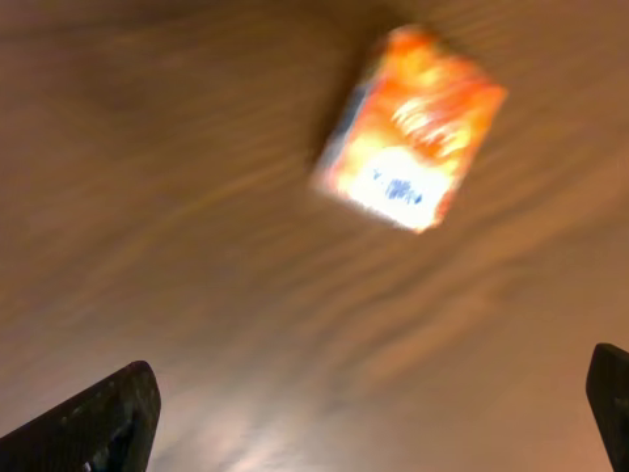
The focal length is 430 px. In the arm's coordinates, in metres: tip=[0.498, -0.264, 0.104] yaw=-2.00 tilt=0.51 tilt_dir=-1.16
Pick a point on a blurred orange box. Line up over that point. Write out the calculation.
Blurred orange box: pixel (408, 129)
Where the gripper would land: (279, 297)
Gap right in the picture ≈ 0.048 m
Gap up in the picture ≈ 0.074 m
Picture right, in the arm's axes = (cos(yaw), sin(yaw)) = (cos(-2.00), sin(-2.00)) = (-0.416, -0.909)
Picture up, in the arm's axes = (-sin(yaw), cos(yaw)) = (0.909, -0.416)
Move = gap right × picture right + gap up × picture up = 0.048 × (-0.416, -0.909) + 0.074 × (0.909, -0.416) = (0.047, -0.074) m
Goal = tip + move = (0.498, -0.264) + (0.047, -0.074) = (0.545, -0.338) m
Distance to move = √(0.047² + (-0.074)²) = 0.088 m
Lined up already (within 0.02 m)? 0.088 ≥ 0.02, so no
